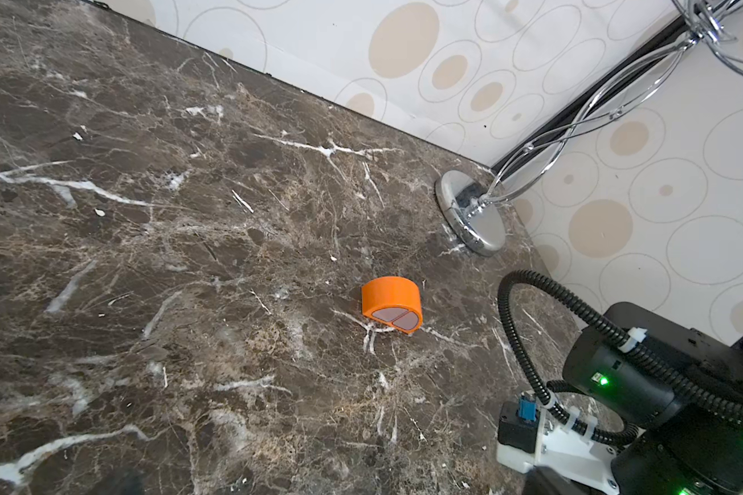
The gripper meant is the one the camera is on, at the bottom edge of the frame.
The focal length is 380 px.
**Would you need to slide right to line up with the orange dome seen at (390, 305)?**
Yes.

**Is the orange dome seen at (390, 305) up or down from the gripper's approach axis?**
Down.

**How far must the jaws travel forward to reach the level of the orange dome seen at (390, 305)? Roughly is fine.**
0.25 metres.

